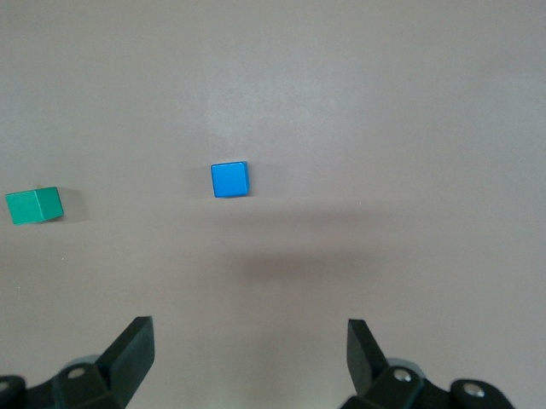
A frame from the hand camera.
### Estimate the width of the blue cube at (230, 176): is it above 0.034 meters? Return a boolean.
True

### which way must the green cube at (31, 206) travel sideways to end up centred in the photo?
Right

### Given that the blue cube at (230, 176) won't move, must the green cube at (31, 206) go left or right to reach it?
Right

